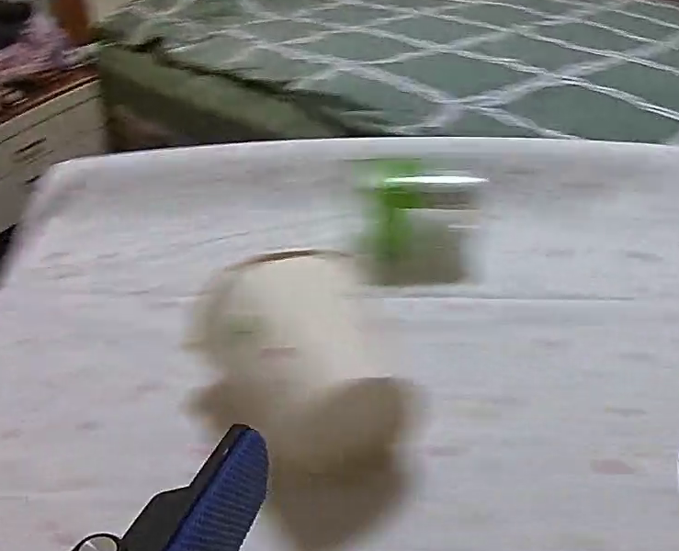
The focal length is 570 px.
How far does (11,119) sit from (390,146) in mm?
1666

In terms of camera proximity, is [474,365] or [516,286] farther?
[516,286]

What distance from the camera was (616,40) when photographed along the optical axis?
4.264 feet

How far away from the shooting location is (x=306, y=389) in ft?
0.625

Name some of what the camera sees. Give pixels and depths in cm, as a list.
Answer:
- green-and-white wrapper [418, 222]: 29.9 cm
- white paper cup [312, 365]: 19.5 cm
- whole green checked bed [455, 57]: 119.2 cm
- pale dotted tablecloth [611, 323]: 25.9 cm

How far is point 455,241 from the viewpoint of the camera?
31.5 cm

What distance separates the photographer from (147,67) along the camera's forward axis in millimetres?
1556

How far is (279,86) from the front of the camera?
114.0cm

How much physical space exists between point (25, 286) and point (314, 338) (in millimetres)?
251

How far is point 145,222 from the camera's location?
37.8 cm

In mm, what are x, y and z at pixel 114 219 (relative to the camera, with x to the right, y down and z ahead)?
(-164, -39, 385)

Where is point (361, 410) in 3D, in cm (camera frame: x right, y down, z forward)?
(0.7, 4.5, 18.6)

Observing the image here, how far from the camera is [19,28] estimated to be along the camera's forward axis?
156.2 cm

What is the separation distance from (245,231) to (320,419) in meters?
0.195

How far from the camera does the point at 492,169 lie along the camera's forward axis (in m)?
0.357

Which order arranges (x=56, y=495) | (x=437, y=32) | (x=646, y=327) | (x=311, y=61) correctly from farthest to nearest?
(x=437, y=32), (x=311, y=61), (x=646, y=327), (x=56, y=495)

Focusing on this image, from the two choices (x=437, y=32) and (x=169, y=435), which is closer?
(x=169, y=435)

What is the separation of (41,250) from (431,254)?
0.911 ft
